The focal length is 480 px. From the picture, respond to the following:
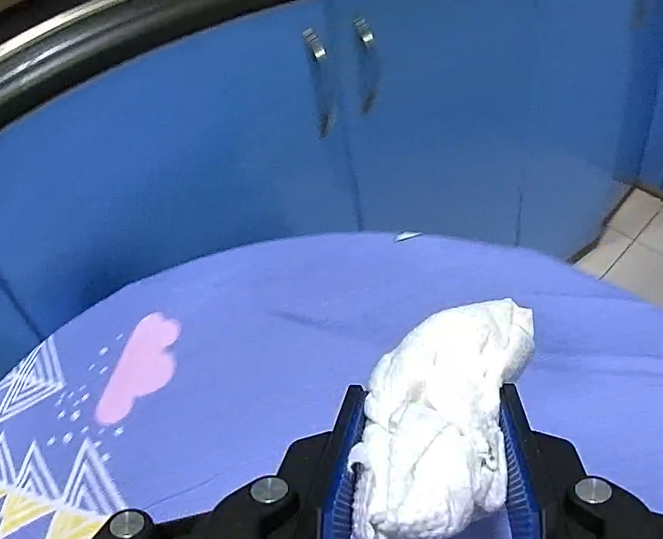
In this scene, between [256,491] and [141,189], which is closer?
[256,491]

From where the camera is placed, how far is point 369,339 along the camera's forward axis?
27.0cm

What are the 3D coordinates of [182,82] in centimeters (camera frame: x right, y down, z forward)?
(-13.0, -15.4, 36.6)

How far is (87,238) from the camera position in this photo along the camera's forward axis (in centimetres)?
37.5

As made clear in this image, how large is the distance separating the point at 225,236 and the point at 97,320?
171mm

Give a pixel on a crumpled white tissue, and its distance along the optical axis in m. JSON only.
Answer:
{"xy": [445, 420], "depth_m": 0.094}

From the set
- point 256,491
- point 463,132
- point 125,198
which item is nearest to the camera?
point 256,491

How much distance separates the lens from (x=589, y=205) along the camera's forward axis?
0.999 metres

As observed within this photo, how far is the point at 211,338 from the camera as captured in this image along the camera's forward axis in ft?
0.960

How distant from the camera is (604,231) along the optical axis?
1.164m

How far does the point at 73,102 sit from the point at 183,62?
3.80 inches

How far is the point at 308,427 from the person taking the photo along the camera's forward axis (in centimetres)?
23.3

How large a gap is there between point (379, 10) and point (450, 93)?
0.168 metres

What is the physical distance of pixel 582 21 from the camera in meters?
0.653

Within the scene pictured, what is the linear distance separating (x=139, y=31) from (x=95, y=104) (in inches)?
2.56

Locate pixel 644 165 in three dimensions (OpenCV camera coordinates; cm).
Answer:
(93.9, -33.7, 120.9)

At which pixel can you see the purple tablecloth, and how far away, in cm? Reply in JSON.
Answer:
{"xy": [248, 334], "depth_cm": 28.9}

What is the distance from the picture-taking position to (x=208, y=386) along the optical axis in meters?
0.264

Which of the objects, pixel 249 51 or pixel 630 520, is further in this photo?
pixel 249 51
